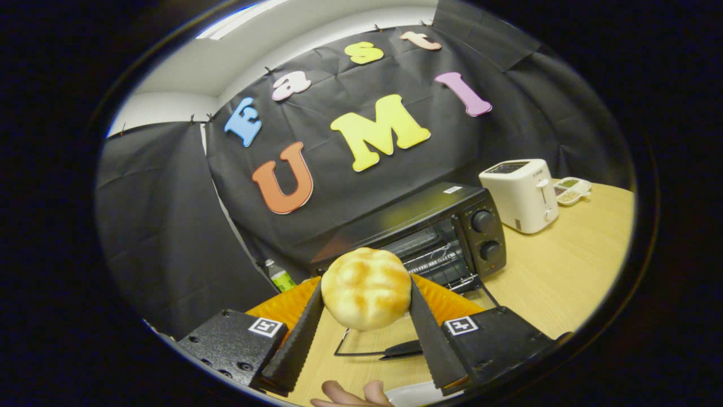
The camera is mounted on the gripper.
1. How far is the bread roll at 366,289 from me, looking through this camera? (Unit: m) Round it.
Estimated at 0.11 meters.
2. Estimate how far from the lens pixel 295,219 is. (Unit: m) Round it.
Approximately 0.73 meters.
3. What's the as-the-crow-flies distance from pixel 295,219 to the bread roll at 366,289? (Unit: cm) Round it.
approx 70 centimeters
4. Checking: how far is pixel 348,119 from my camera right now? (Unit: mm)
Depth: 718 millimeters.
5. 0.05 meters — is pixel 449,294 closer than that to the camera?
No
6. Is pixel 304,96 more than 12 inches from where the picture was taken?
Yes
